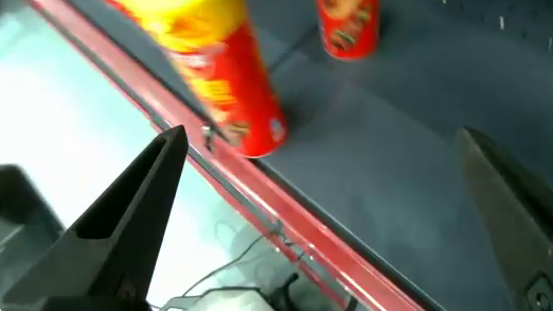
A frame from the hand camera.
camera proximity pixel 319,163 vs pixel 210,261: Pixel 319,163.
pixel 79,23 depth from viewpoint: 55 centimetres.
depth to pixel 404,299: 29 centimetres.
